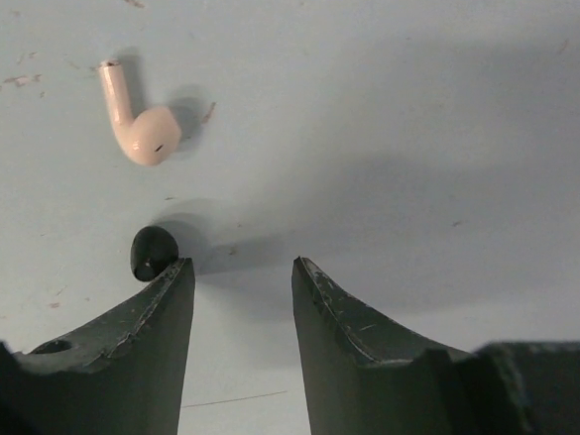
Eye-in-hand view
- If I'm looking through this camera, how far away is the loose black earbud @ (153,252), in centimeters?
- 13.4 cm
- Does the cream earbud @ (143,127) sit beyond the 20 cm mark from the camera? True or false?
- false
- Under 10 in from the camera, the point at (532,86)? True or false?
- true
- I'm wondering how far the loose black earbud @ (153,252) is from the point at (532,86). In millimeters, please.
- 148 mm
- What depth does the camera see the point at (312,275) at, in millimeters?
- 122 mm
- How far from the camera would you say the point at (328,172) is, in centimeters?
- 15.2 cm
